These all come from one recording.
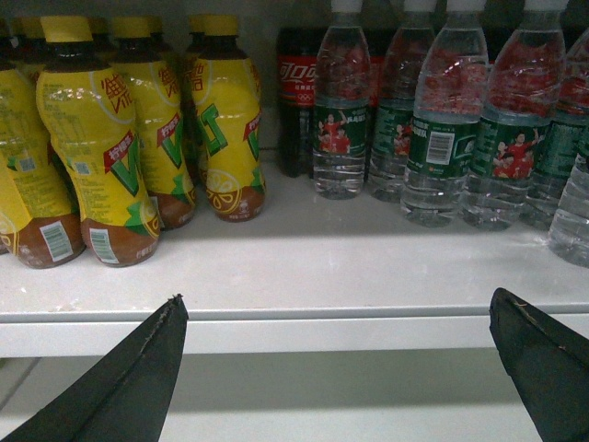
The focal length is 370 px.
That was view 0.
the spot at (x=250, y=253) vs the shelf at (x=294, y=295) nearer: the shelf at (x=294, y=295)
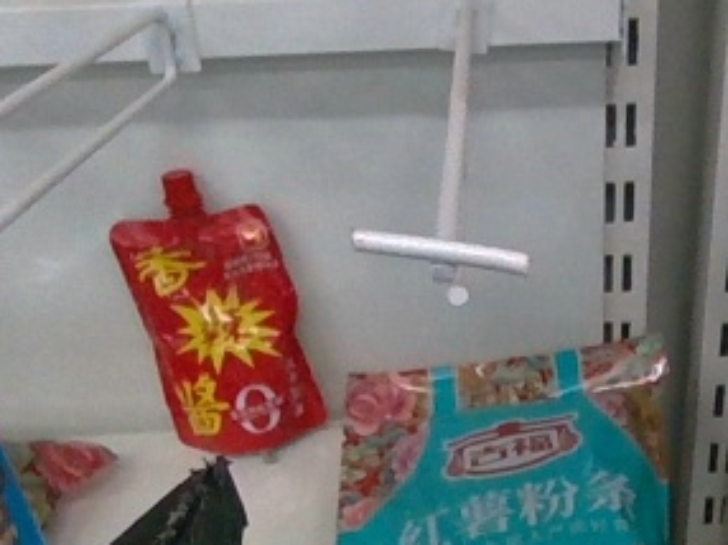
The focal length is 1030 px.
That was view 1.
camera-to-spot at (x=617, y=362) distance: 0.614 m
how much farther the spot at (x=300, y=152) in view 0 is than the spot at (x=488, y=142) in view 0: 0.136 m
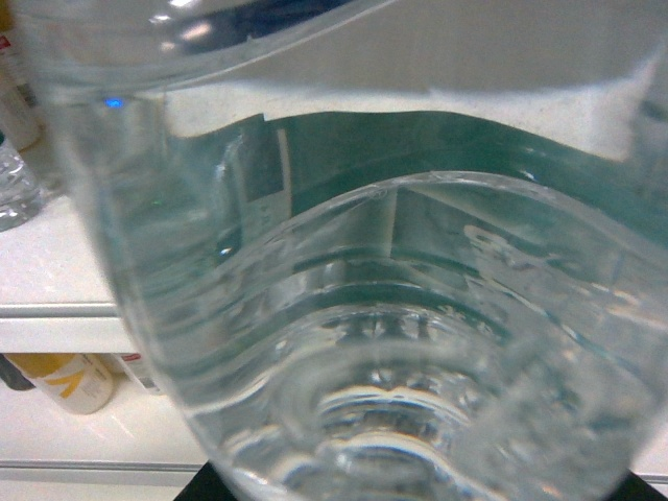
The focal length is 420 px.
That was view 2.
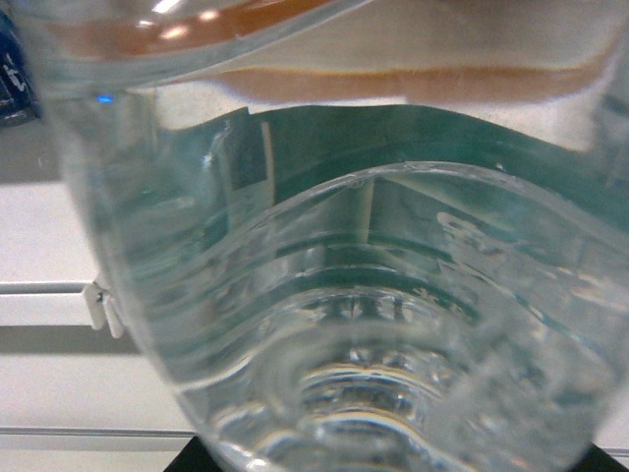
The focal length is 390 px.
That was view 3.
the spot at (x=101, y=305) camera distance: 0.259 m
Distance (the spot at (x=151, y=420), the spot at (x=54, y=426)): 0.134 m
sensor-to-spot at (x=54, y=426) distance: 0.512 m
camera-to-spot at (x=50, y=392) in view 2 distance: 0.498 m
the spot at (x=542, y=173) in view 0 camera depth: 0.374 m
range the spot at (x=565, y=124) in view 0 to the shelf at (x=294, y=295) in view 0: 0.301 m
